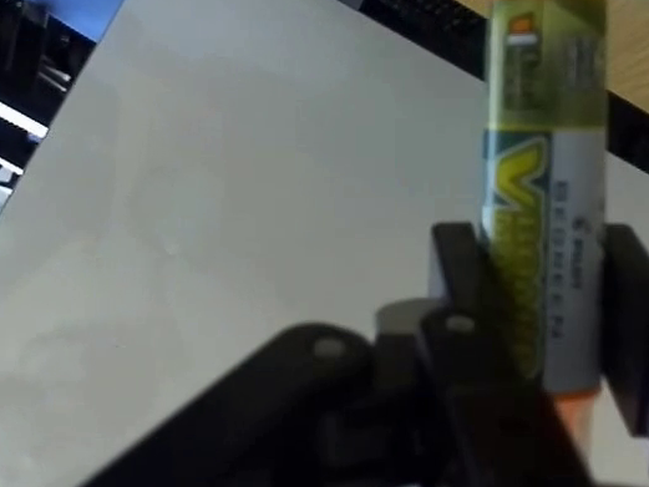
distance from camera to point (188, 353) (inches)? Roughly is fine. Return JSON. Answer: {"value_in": 25}
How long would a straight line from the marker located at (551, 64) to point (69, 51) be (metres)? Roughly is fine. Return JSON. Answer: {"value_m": 1.89}
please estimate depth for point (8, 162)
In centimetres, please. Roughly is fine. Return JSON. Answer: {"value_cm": 159}
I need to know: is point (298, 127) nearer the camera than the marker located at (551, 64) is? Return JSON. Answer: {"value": false}
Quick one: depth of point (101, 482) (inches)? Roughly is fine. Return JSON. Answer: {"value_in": 4}
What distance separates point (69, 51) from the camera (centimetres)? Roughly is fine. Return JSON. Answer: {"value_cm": 192}
